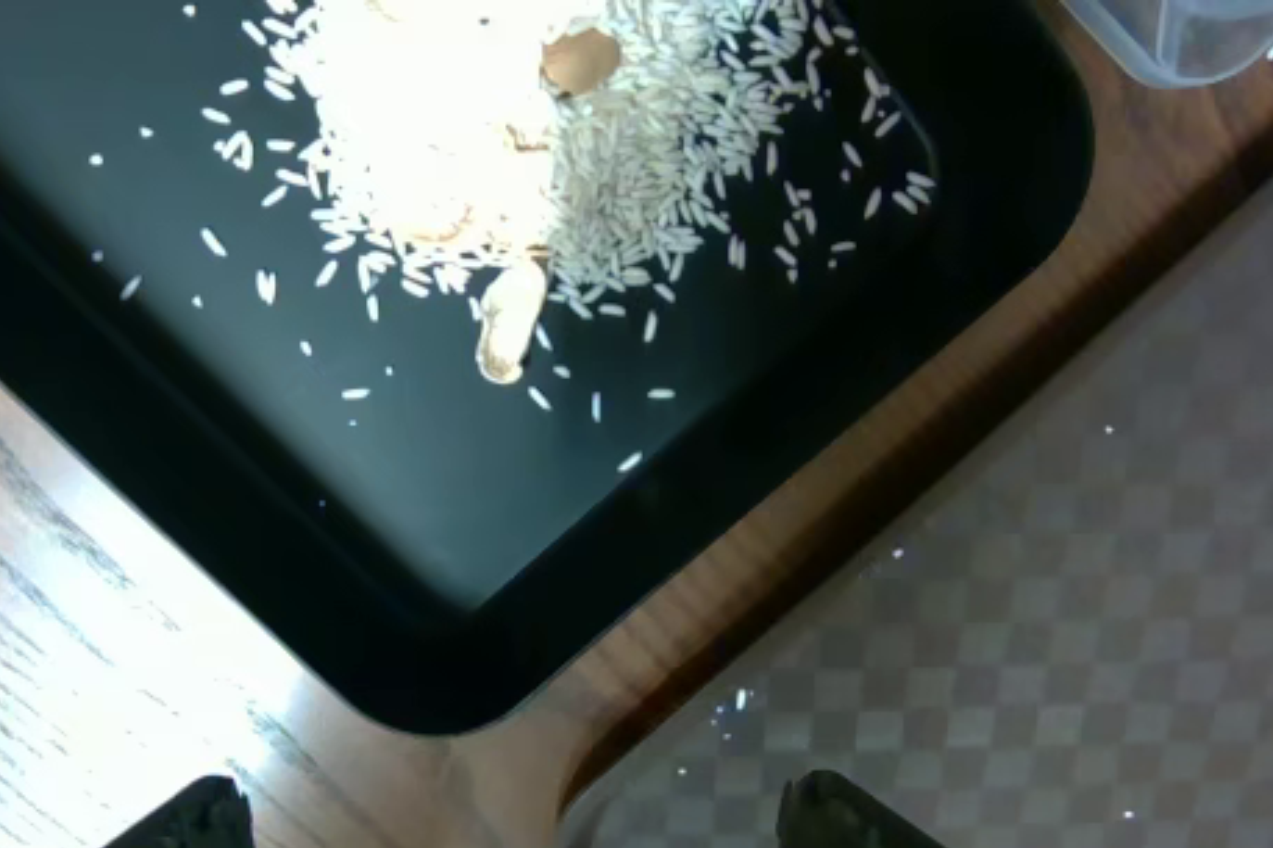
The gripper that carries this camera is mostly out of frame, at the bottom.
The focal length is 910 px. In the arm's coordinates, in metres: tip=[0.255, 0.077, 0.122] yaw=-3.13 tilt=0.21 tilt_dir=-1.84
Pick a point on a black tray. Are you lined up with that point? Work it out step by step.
Black tray: pixel (437, 543)
Where the gripper would land: (474, 506)
Error right in the image ≈ -0.009 m
Error up in the image ≈ -0.010 m
Image right, in the arm's axes = (cos(yaw), sin(yaw)) = (cos(-3.13), sin(-3.13)) = (-1.000, -0.012)
Image up, in the arm's axes = (-sin(yaw), cos(yaw)) = (0.012, -1.000)
Move = error right * image right + error up * image up = -0.009 * (-1.000, -0.012) + (-0.010) * (0.012, -1.000) = (0.009, 0.010) m
Goal = tip + move = (0.255, 0.077) + (0.009, 0.010) = (0.264, 0.087) m
Distance to move = sqrt(0.009^2 + 0.010^2) = 0.013 m
Lined up (within 0.02 m)? 0.013 < 0.02, so yes
